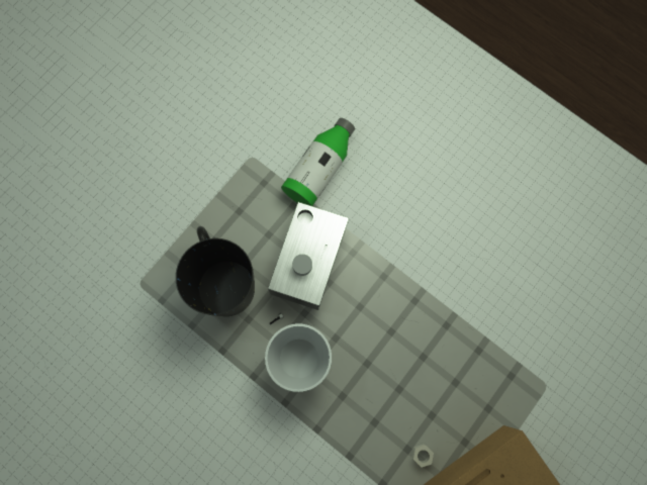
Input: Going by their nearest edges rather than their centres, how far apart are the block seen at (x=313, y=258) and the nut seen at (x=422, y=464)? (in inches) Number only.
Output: 9.1
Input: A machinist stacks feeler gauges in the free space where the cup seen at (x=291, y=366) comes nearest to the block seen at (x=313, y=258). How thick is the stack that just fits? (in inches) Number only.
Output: 1.3
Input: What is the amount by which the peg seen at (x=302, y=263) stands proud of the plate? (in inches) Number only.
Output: 0.6
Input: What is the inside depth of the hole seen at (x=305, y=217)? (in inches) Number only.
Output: 0.7
